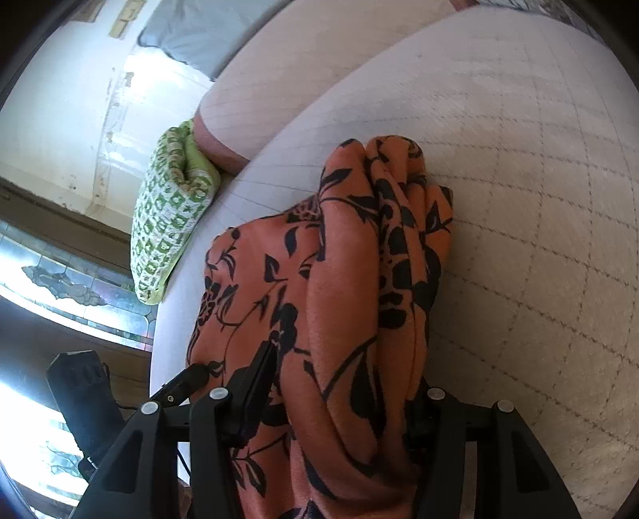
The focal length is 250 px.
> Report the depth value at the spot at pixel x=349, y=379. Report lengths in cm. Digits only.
7.1
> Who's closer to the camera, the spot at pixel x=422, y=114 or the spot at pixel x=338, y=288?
spot at pixel x=338, y=288
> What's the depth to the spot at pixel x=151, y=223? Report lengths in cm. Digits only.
56.4
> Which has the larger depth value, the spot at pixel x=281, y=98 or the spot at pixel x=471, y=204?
spot at pixel x=281, y=98
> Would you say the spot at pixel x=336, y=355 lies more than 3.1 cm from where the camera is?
Yes
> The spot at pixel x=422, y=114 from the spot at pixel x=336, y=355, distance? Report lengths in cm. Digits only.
22.7
